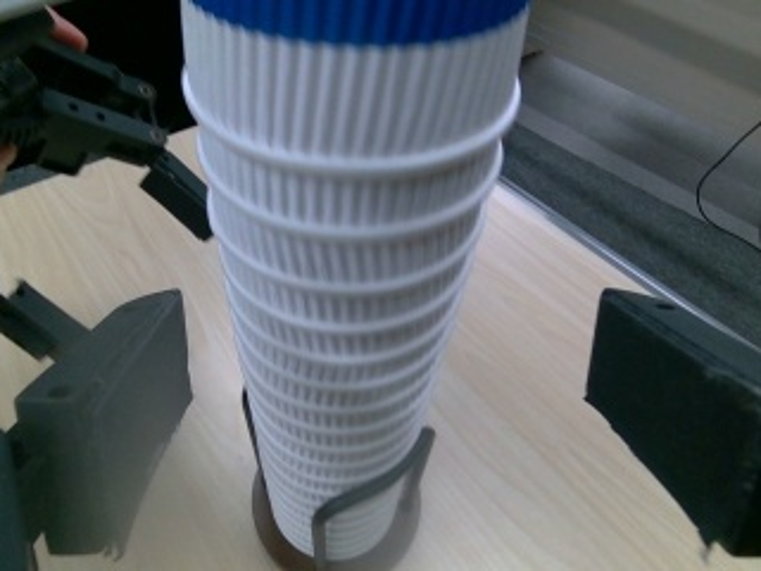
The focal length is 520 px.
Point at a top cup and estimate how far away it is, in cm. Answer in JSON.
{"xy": [329, 77], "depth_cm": 8.9}
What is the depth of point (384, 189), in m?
0.105
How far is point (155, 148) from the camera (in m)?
0.221
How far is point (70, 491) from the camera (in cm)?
6.4
